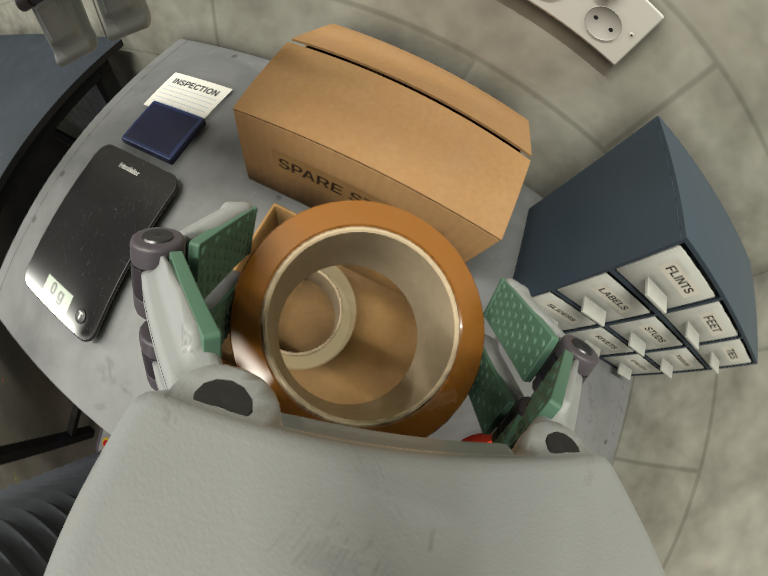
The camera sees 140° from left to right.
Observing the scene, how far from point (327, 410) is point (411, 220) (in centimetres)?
8.8

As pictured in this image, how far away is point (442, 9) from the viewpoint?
24.2 cm

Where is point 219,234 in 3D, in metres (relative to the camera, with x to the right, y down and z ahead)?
(-0.049, -0.016, 0.083)

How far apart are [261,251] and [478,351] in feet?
0.324

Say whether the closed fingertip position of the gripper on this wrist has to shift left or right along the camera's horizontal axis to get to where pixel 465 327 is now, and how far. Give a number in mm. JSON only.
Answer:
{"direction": "right", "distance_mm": 41}

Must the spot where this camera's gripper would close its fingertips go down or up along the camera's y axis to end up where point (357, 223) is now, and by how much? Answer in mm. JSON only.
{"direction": "up", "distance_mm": 32}

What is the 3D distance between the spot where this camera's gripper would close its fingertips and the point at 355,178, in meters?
0.163

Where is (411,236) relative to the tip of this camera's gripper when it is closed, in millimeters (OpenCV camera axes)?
(18, -27, 5)

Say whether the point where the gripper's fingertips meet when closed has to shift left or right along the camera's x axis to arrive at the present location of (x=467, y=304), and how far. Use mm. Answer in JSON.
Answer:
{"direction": "right", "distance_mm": 42}

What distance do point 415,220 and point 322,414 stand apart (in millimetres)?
89

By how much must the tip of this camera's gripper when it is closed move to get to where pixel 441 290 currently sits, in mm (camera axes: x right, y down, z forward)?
(32, -4, 8)

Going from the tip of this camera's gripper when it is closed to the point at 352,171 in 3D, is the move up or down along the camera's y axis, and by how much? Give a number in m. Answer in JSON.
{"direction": "up", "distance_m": 0.102}

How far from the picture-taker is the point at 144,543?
0.015 meters

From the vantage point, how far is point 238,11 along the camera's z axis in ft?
0.980

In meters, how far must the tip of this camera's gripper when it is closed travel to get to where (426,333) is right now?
0.046

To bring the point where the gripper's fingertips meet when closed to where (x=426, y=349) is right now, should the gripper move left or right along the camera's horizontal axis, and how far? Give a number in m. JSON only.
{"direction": "right", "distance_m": 0.028}

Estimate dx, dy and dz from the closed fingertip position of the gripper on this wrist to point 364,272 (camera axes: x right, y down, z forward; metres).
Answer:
(-0.014, -0.021, 0.194)

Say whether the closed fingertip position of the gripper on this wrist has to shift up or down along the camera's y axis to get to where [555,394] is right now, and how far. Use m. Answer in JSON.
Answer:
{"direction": "down", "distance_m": 0.020}

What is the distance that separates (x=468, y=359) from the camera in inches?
5.00

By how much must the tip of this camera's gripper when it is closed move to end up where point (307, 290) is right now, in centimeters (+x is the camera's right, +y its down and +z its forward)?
(-7.3, -0.2, 18.9)
